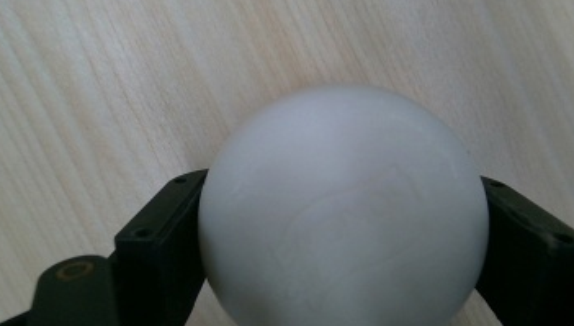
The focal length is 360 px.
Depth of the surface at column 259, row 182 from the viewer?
7 cm.
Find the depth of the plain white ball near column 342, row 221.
6 cm.
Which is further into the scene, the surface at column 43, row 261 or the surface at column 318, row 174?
The surface at column 43, row 261.
